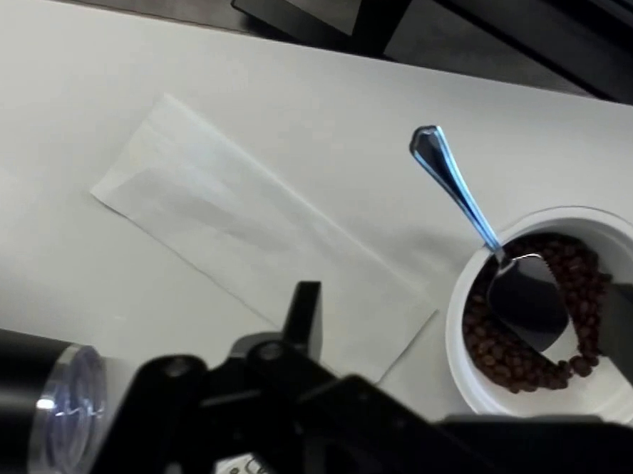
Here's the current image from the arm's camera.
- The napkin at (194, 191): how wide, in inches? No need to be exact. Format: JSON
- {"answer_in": 3}
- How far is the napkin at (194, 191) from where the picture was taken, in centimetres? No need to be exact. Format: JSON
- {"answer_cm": 35}
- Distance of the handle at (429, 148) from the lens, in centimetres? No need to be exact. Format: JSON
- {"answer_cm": 27}
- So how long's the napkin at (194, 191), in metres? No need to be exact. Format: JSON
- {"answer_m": 0.24}
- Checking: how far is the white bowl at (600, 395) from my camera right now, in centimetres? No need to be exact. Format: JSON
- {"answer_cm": 37}
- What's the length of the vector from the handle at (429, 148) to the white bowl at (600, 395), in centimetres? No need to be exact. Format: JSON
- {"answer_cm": 23}
